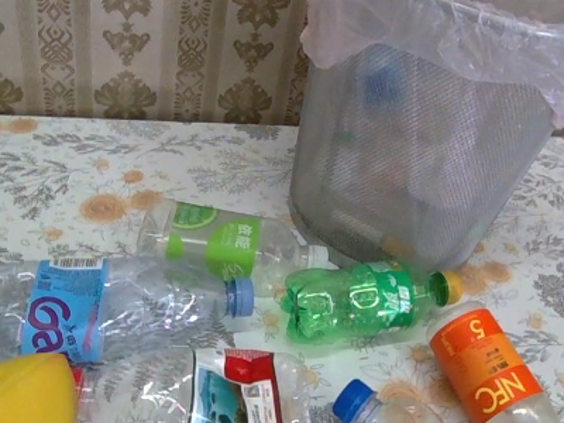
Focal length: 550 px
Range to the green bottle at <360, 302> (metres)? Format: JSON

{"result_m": 0.445}

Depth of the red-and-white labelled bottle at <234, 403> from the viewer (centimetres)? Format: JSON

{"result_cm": 38.0}

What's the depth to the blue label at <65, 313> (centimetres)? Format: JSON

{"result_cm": 39.7}

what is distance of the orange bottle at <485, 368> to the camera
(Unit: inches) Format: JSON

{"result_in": 16.0}

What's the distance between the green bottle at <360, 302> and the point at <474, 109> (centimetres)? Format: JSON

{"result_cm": 17.6}

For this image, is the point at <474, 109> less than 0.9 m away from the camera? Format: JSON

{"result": true}

